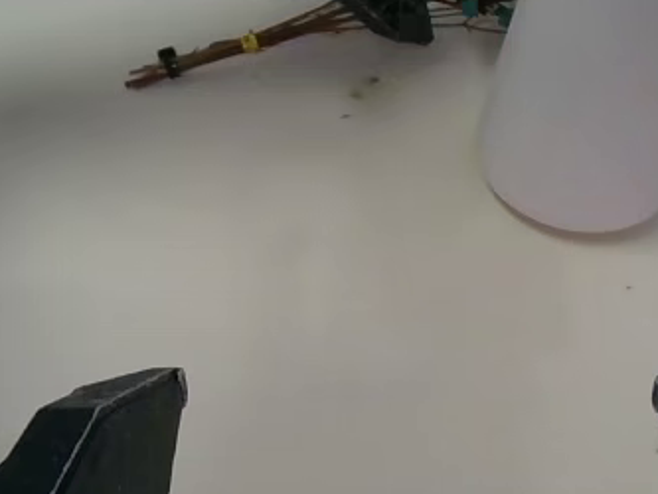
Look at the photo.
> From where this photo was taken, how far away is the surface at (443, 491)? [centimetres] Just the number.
23.8
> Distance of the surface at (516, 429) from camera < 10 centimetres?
No
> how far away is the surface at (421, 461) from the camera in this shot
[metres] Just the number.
0.244
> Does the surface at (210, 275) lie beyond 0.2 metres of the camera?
Yes
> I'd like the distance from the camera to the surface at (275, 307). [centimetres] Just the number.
28.2
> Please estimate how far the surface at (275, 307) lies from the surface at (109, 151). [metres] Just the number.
0.106
